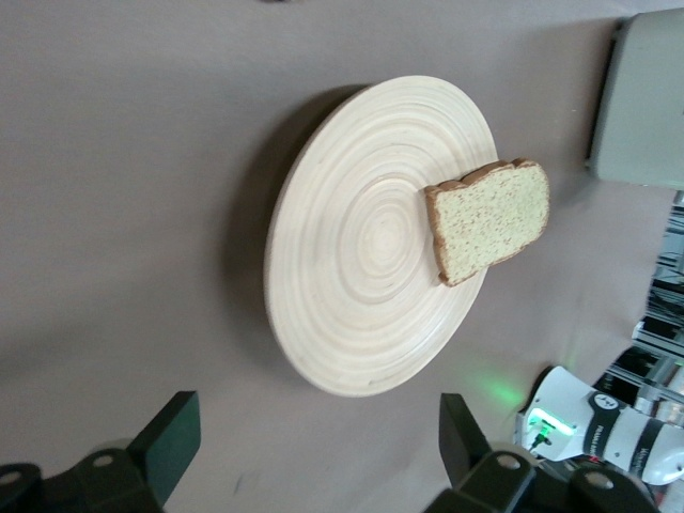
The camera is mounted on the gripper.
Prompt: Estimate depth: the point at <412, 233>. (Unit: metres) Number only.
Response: 0.430

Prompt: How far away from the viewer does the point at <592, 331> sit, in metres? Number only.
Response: 1.022

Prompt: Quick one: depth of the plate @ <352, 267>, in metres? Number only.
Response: 0.384

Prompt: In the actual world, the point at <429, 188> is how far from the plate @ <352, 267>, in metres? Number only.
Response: 0.115

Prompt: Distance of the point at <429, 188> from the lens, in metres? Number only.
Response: 0.415

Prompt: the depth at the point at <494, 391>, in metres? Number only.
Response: 0.727

